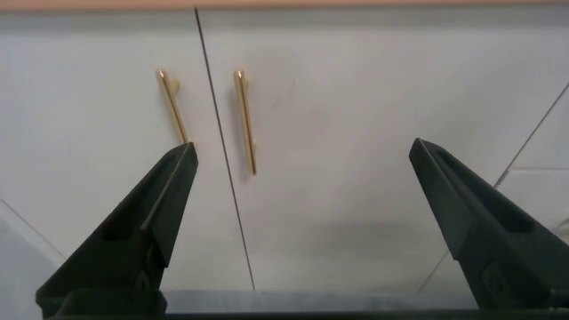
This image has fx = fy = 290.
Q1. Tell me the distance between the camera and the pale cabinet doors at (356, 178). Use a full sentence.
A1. The z-distance from the camera to the pale cabinet doors at (356, 178) is 41.3 cm.

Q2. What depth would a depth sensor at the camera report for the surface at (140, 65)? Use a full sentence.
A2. The picture puts the surface at (140, 65) at a depth of 29.6 cm.

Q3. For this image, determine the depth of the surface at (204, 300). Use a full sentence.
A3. The estimated depth of the surface at (204, 300) from the camera is 81.6 cm.

